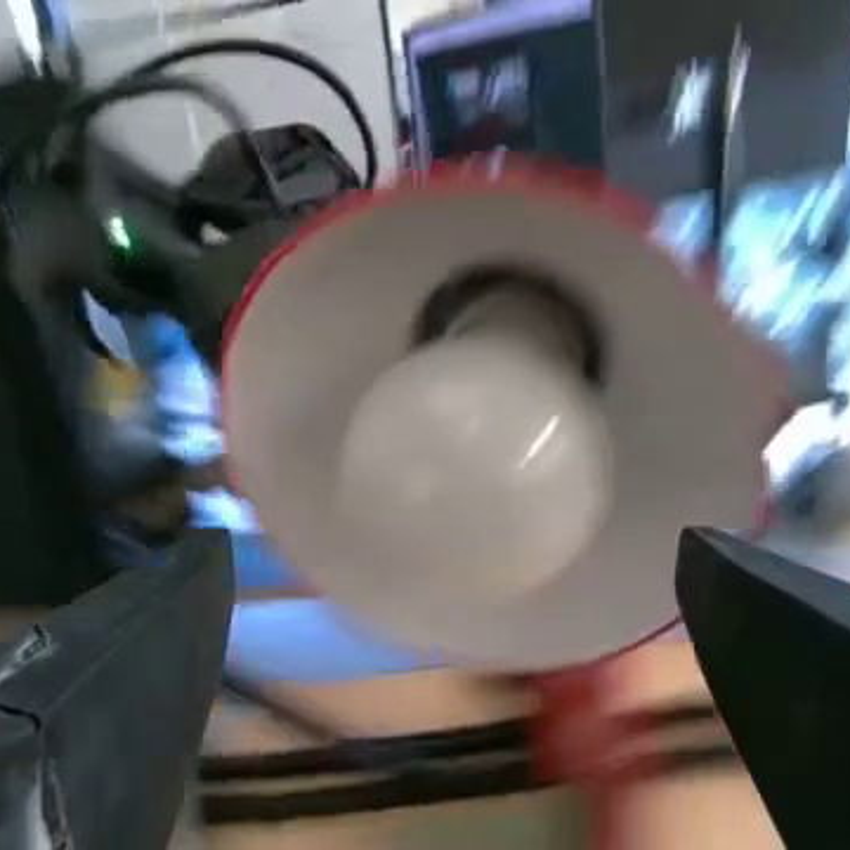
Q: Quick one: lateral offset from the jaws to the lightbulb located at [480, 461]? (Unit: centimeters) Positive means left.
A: -1.1
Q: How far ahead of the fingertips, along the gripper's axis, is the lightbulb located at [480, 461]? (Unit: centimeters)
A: 7.3
